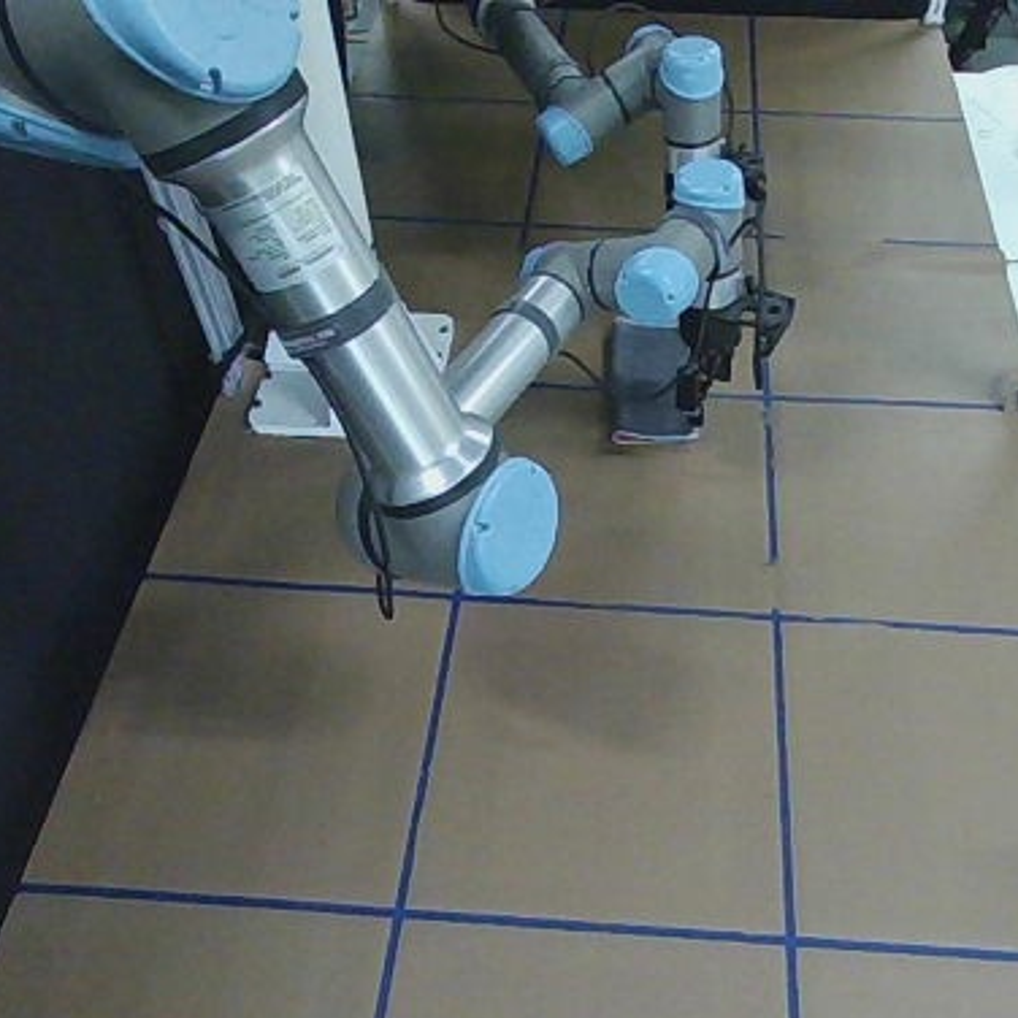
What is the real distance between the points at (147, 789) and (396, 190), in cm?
117.3
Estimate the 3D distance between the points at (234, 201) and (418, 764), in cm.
64.3
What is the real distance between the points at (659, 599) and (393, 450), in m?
0.549
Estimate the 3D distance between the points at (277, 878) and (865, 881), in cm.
61.4
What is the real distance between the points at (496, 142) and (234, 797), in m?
1.354
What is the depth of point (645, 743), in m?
1.139
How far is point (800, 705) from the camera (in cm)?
116.8
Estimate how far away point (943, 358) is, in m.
1.518
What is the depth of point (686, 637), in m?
1.221
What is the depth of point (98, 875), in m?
1.047
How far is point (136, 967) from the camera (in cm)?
99.3
